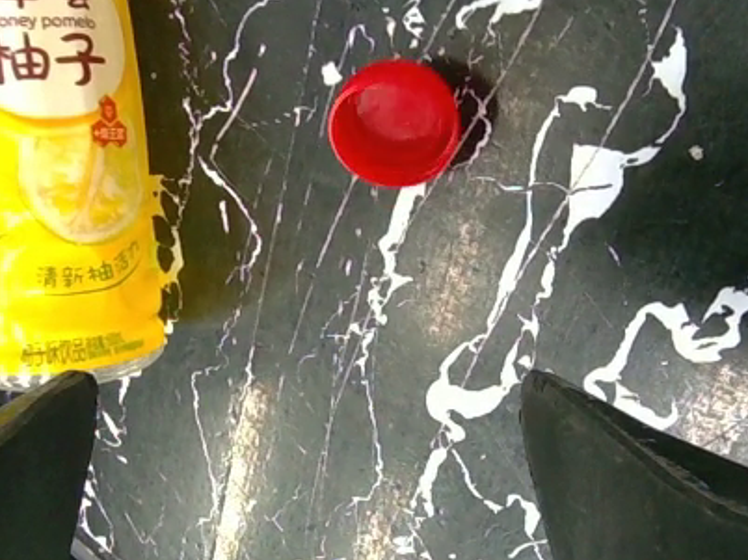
### To guide a person at the camera from the yellow juice bottle at 49,196 to the red cap at 393,118, do I say go left or right?
right

### Would a rightward swipe starting at the yellow juice bottle at 49,196, as seen by the camera, head toward the red cap at 393,118?
yes

